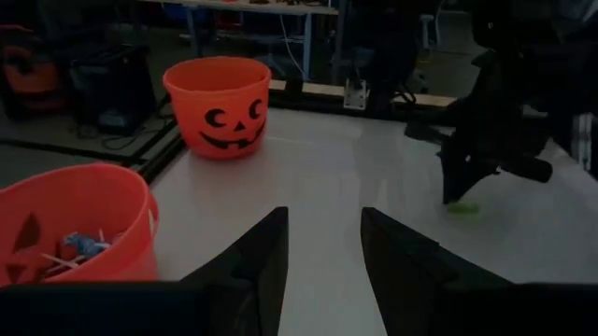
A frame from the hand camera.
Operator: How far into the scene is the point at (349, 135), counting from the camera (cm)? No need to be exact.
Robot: 61
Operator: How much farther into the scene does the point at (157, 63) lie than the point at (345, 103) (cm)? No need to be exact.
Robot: 239
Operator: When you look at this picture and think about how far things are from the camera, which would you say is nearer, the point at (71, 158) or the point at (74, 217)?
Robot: point at (74, 217)
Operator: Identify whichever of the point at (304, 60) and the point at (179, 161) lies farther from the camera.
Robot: point at (304, 60)
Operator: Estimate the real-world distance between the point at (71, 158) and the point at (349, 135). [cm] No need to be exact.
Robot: 207
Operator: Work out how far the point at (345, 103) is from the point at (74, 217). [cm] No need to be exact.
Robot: 55
